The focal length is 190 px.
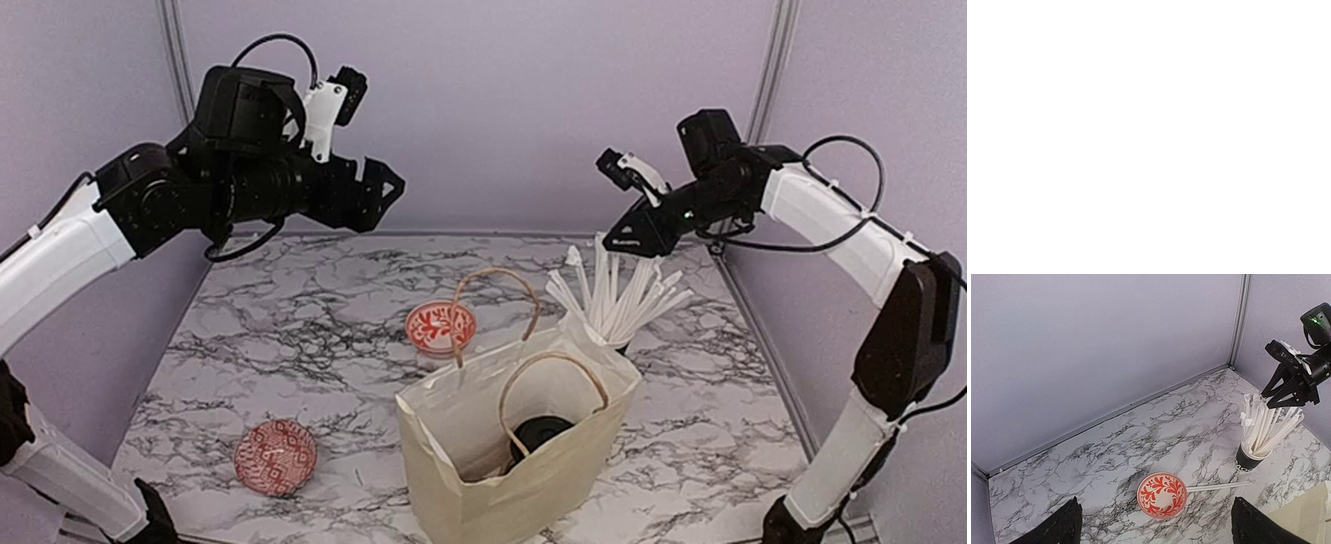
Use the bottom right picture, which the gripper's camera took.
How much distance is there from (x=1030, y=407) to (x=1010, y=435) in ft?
0.43

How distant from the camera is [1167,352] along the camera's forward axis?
2.122 feet

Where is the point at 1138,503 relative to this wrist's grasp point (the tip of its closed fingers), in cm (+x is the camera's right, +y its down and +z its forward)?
(-3.6, 15.0, 29.8)

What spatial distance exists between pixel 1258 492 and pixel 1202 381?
487 millimetres

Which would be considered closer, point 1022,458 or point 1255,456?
point 1255,456

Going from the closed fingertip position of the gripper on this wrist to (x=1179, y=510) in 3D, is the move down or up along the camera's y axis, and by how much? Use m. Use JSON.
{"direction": "down", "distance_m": 0.161}

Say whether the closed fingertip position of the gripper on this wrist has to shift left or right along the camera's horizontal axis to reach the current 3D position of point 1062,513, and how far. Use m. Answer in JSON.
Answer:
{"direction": "left", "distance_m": 0.045}

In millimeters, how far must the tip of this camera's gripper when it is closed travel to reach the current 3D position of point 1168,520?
383

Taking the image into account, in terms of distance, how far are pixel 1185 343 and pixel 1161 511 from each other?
55.9 centimetres

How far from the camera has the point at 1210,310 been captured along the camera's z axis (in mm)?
620

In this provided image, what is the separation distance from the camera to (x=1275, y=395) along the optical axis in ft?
1.02

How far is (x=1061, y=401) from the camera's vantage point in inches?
21.12

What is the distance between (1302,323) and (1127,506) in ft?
2.71

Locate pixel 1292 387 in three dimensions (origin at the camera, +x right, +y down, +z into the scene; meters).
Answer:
(0.246, -0.044, 0.276)

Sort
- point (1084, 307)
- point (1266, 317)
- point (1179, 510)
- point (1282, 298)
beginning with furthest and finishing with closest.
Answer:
point (1266, 317), point (1282, 298), point (1084, 307), point (1179, 510)

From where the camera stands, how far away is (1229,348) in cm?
82.2

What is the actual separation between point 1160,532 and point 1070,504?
393 millimetres

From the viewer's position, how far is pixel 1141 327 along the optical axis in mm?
534

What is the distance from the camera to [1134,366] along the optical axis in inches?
24.14

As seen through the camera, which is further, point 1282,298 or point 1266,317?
point 1266,317

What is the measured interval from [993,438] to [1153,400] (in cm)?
58.6

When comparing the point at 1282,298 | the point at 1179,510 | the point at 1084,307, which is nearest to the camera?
the point at 1179,510

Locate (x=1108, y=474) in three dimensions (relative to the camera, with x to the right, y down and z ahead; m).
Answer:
(-0.129, 0.173, 0.505)

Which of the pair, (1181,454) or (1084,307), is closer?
(1084,307)

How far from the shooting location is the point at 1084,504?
0.44m

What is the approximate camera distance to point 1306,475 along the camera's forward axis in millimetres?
444

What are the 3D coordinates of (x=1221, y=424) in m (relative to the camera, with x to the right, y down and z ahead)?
(0.226, 0.039, 0.606)
